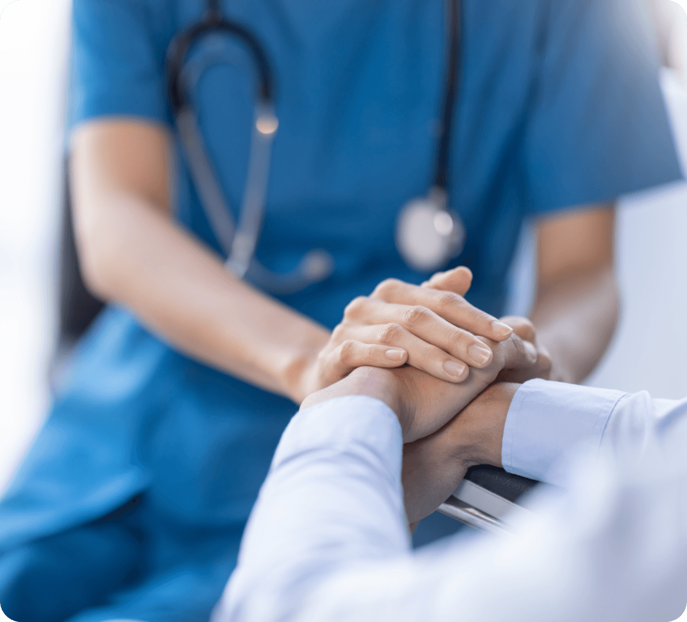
Need depth of the stethoscope chest piece from the camera. (Unit: cm)
85.3

